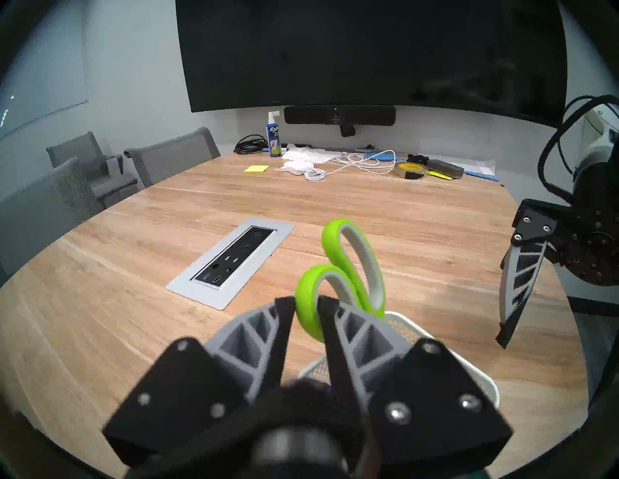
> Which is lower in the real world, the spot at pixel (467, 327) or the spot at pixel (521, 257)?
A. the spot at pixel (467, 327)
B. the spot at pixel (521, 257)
A
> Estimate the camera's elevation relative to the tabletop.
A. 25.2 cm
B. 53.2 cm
A
